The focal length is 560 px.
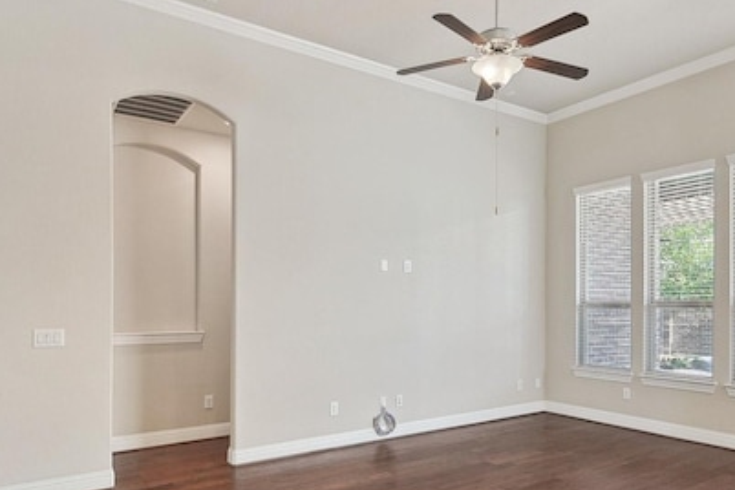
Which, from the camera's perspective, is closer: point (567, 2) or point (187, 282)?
point (567, 2)

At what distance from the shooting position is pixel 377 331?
541 centimetres

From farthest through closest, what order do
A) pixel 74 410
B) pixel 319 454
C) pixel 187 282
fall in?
pixel 187 282 > pixel 319 454 > pixel 74 410

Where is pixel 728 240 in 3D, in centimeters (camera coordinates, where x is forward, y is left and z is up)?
(485, -334, 5)

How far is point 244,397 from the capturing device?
469 cm

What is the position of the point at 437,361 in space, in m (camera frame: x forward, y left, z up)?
(5.76, -0.75, -1.23)

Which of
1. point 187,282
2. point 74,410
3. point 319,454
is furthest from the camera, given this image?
point 187,282

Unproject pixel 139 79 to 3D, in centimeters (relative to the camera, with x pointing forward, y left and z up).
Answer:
(453, 166, 120)

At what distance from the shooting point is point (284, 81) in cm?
515

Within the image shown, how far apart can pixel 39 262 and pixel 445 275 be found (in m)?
3.54

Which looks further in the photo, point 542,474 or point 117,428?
point 117,428

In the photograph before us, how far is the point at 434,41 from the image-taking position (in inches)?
199

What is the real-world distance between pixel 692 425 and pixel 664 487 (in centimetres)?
159

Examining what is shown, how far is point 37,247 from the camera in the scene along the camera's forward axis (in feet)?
13.3

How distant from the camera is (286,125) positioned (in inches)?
202

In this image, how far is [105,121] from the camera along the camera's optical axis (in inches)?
172

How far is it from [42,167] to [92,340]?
3.99 feet

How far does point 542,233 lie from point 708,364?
2457mm

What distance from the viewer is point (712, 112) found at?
201 inches

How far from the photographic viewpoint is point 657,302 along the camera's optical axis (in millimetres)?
5467

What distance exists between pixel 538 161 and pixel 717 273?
2.55m

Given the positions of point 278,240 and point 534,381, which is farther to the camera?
point 534,381

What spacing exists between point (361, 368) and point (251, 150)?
2.17 meters
